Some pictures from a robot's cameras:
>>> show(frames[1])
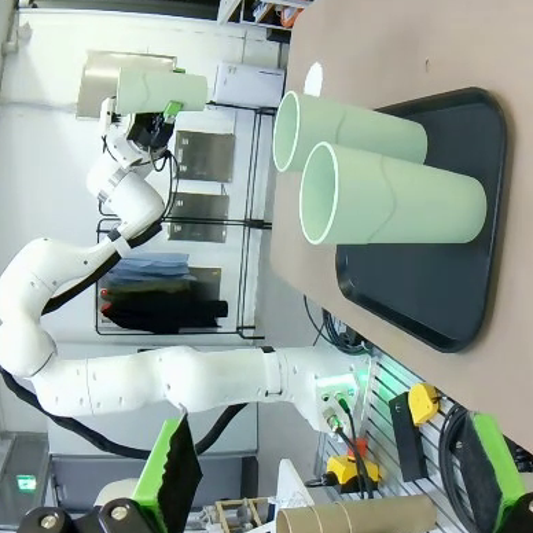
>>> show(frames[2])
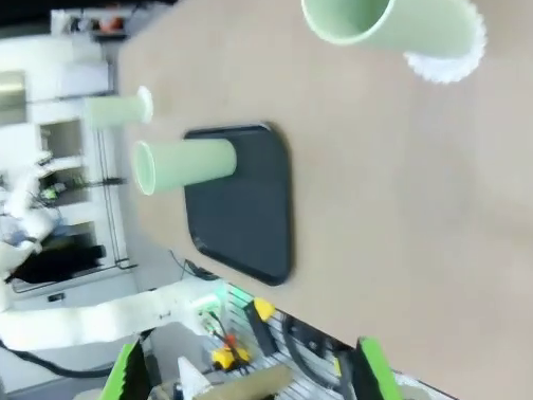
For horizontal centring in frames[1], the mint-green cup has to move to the left.
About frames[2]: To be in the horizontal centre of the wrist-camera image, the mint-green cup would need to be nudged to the right.
